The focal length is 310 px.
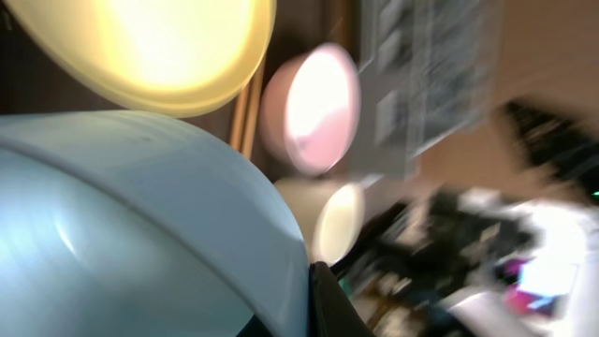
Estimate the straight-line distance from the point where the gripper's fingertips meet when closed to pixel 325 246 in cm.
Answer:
18.8

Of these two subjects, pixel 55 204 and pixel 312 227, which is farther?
pixel 312 227

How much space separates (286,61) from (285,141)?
9.9cm

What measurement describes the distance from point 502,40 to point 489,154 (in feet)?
1.013

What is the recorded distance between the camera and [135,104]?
7.81 inches

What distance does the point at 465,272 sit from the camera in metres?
0.454

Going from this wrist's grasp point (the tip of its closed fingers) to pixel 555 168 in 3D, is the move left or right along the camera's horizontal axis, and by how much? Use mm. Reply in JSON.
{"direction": "right", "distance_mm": 271}

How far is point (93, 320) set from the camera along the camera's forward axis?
0.122 metres

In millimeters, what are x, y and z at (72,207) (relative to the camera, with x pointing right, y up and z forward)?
(-87, -14, 114)

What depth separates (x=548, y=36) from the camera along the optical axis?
73.0 cm

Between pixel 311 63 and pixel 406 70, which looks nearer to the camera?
pixel 311 63

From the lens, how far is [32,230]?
109 mm

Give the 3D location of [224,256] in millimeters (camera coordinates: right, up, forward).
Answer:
(-15, -17, 60)

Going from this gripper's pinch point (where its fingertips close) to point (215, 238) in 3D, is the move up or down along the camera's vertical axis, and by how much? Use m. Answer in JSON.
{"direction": "up", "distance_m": 0.020}

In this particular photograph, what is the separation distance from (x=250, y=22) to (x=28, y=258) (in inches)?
8.90

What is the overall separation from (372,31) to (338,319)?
383 mm

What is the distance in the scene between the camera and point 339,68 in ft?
1.055

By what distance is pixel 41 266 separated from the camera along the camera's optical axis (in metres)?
0.114

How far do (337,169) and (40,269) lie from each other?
0.362 metres

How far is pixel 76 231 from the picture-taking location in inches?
4.68

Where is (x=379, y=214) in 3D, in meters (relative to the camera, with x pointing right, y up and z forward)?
(0.151, -0.089, 0.593)

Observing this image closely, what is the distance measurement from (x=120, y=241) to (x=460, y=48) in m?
0.802

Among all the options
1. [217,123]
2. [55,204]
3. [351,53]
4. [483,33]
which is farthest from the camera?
[483,33]

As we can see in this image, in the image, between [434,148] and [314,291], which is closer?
[314,291]

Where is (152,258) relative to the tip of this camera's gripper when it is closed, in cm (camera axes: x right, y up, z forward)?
(-6.5, -0.6, 3.7)

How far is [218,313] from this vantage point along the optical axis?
132 millimetres

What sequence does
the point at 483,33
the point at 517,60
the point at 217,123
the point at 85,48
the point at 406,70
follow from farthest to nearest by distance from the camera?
1. the point at 517,60
2. the point at 483,33
3. the point at 406,70
4. the point at 217,123
5. the point at 85,48
